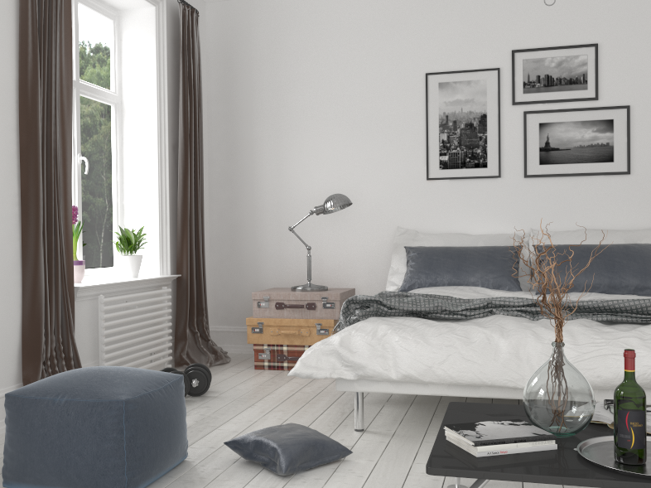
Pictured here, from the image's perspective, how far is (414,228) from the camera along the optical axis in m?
5.65

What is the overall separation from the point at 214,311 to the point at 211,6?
2520mm

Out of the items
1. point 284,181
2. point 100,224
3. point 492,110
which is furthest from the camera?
point 284,181

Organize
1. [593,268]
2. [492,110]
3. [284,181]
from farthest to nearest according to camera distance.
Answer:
[284,181]
[492,110]
[593,268]

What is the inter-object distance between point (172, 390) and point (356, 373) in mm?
892

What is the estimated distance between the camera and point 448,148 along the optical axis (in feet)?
18.3

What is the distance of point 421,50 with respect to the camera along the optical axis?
563cm

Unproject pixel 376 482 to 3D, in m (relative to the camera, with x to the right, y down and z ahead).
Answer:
(0.19, 0.91, 2.79)

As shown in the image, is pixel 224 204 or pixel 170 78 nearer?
pixel 170 78

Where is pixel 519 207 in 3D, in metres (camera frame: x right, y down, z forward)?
(1.43, -0.27, 5.47)

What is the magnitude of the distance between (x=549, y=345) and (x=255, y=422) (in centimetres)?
149

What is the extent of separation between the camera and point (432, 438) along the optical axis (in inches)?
134

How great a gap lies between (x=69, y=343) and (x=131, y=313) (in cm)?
70

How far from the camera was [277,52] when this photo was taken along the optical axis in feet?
19.4

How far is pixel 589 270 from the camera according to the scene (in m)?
4.72

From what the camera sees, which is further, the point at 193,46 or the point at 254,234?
the point at 254,234

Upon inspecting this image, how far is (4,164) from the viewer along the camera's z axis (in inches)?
142

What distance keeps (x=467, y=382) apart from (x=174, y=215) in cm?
293

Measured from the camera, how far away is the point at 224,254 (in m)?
6.04

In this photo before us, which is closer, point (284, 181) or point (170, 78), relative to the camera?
point (170, 78)

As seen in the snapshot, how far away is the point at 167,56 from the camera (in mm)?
5364

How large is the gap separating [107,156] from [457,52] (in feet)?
8.86

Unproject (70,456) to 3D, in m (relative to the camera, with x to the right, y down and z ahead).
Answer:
(-0.90, 0.75, 2.57)
